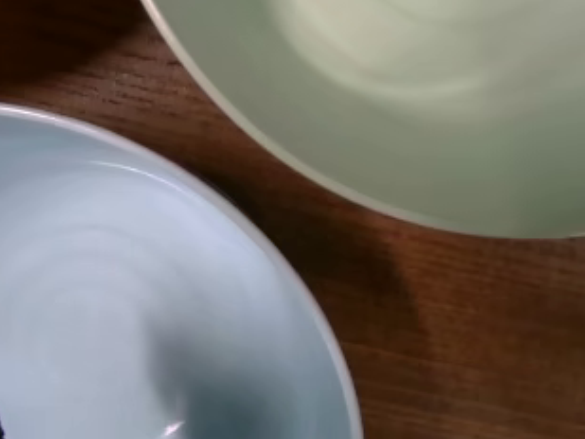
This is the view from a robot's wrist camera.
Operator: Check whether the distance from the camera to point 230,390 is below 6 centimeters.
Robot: no
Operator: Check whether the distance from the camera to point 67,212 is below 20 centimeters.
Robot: yes
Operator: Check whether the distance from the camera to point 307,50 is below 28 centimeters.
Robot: yes
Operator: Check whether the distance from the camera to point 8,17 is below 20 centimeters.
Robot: yes
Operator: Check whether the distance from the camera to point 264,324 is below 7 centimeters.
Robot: no
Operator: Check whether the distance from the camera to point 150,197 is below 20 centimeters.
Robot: yes
